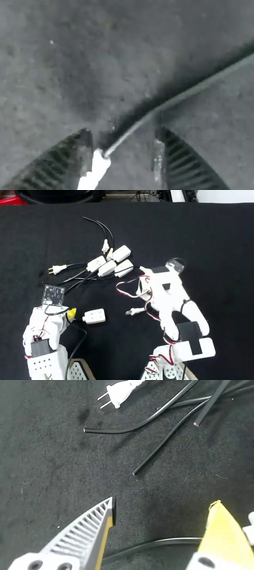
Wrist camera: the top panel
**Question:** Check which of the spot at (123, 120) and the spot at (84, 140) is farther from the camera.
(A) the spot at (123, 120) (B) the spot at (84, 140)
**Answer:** A

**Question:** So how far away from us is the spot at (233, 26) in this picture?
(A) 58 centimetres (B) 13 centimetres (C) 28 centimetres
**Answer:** B

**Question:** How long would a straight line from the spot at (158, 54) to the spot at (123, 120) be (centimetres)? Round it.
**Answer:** 4 centimetres

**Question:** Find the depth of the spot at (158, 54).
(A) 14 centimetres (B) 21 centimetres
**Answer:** A

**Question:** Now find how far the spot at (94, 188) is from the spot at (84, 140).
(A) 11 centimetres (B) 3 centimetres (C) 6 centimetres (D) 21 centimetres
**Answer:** C

